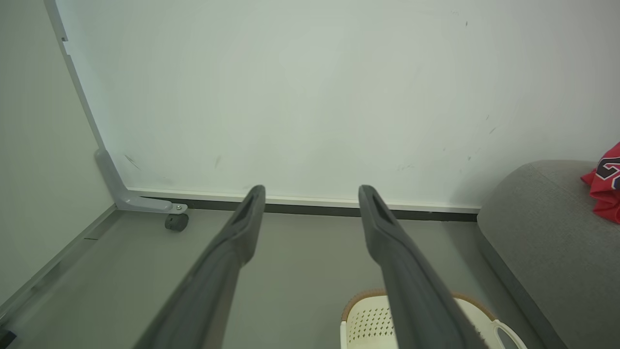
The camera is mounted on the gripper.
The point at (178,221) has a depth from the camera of 66 cm.
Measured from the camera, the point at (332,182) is 73 cm away.
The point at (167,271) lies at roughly 58 cm from the camera.
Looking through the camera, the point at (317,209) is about 78 cm away.
